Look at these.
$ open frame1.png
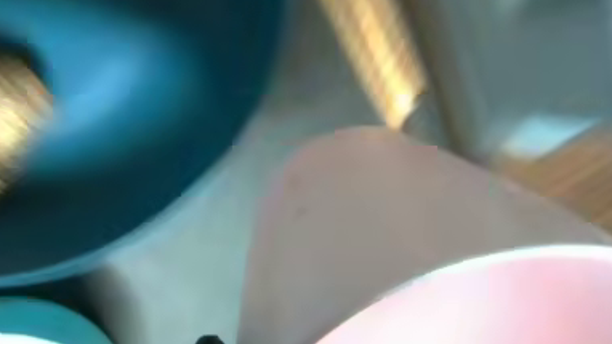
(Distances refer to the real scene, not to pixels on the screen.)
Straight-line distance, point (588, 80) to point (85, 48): 17.6 cm.
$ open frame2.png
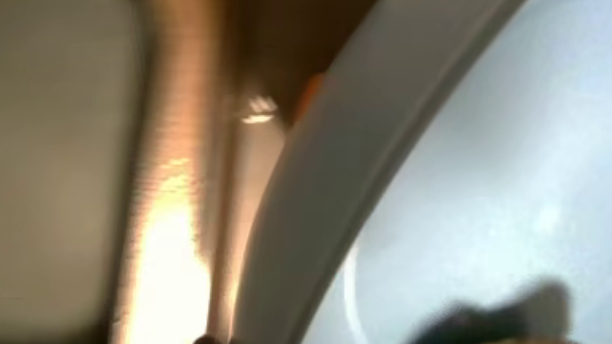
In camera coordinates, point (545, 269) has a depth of 14.6 cm.
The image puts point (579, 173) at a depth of 13.7 cm.
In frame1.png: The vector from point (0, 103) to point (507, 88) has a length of 19.0 cm.
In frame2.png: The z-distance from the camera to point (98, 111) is 18.9 cm.
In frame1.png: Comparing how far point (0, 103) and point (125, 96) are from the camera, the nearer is point (0, 103).
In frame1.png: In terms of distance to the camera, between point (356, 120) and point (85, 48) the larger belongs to point (356, 120).
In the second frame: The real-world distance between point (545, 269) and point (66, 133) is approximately 16.5 cm.
